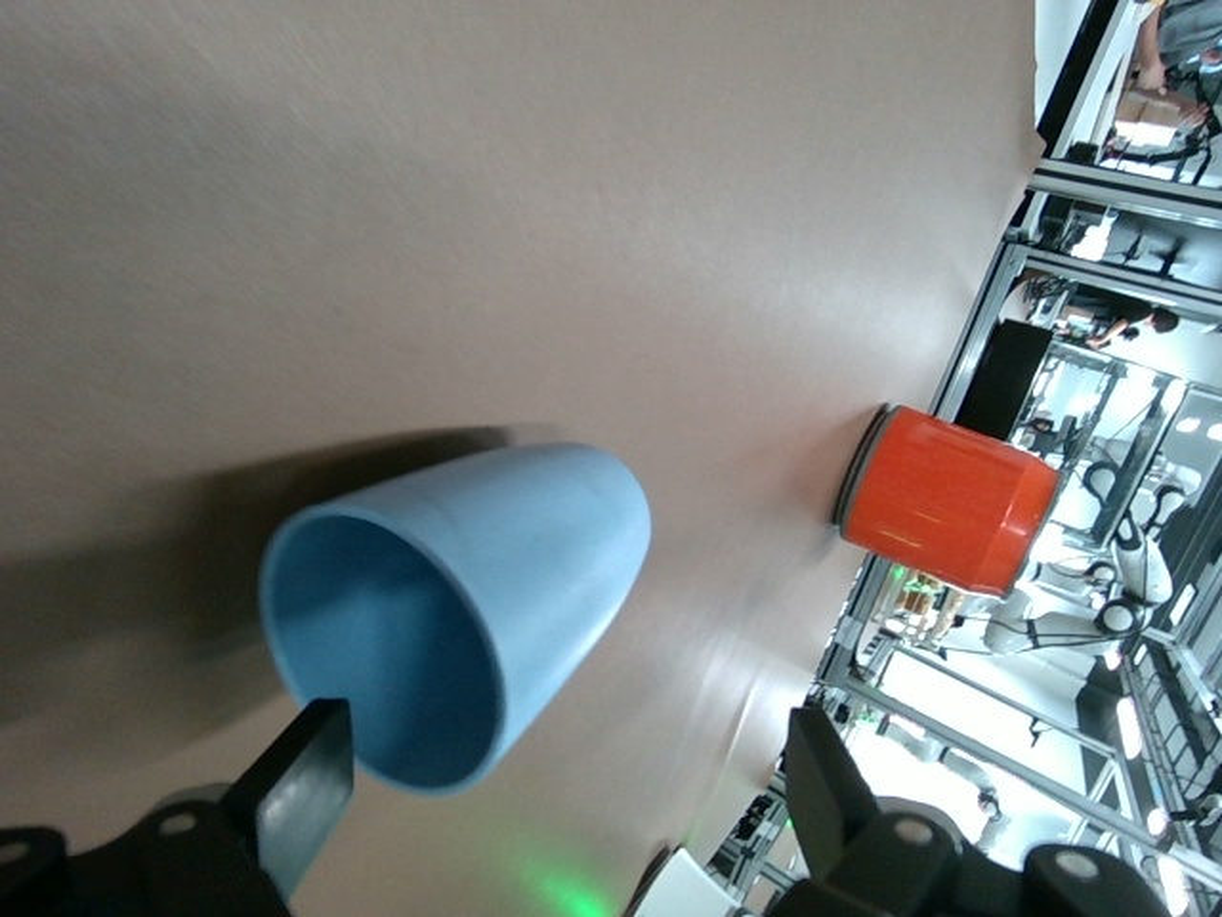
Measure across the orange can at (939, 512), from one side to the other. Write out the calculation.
Actual size ~ 16.8 cm
Edges: (916, 568), (973, 433)
Size in pixels = sqrt((973 - 916)**2 + (568 - 433)**2) = 147 px
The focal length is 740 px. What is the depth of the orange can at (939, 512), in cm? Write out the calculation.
Depth = focal length * actual size / size in pixels = 740 * 16.8 / 147 = 84.6 cm
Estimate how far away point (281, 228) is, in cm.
15.4
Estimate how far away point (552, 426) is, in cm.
27.8
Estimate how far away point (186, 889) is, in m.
0.086
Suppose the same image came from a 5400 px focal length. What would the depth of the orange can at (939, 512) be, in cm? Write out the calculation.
Depth = focal length * actual size / size in pixels = 5400 * 16.8 / 147 = 617.1 cm
